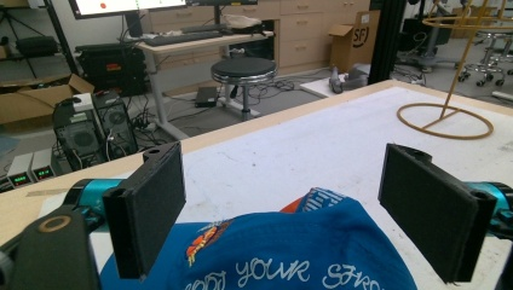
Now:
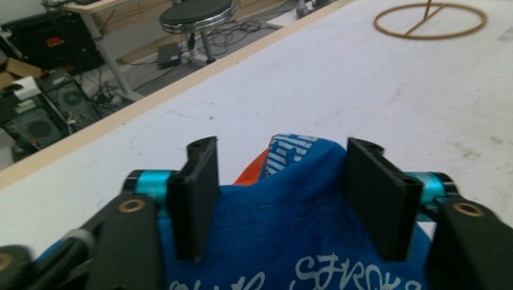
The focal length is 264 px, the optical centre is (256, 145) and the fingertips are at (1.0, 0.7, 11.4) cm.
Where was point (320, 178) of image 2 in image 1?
[351, 216]
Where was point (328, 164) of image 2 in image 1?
[356, 211]
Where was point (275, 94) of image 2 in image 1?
[308, 156]
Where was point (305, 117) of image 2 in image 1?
[330, 180]
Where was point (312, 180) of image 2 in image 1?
[346, 217]
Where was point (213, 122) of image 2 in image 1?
[255, 169]
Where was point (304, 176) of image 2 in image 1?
[340, 213]
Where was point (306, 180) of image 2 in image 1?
[342, 216]
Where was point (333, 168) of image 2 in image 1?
[360, 214]
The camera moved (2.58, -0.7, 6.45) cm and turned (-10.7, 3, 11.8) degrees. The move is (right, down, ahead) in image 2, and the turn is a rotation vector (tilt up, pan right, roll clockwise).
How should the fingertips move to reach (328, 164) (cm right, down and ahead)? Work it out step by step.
Same point in image 1: (356, 211)
Lens distortion: small, but there's too little parallax to triangulate reliably
Depth by eye: about 10.8 cm
Right of the camera = (x - centre x) * depth / focal length = (328 - 256) * 10.8 / 264 = 2.9 cm
Down from the camera = (y - centre y) * depth / focal length = (164 - 145) * 10.8 / 264 = 0.8 cm
Offset = (right, down, depth) - fingertips = (2.9, 0.8, 10.8) - (1.0, 0.7, 11.4) = (1.9, 0.1, -0.6) cm
Between the fingers? yes
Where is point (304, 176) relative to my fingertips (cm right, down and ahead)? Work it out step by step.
Same point in image 1: (340, 213)
Lens distortion: small, but there's too little parallax to triangulate reliably
Depth by eye: about 10.4 cm
Right of the camera = (x - centre x) * depth / focal length = (304 - 256) * 10.4 / 264 = 1.9 cm
Down from the camera = (y - centre y) * depth / focal length = (176 - 145) * 10.4 / 264 = 1.2 cm
Offset = (right, down, depth) - fingertips = (1.9, 1.2, 10.4) - (1.0, 0.7, 11.4) = (0.9, 0.5, -1.0) cm
Between the fingers? yes
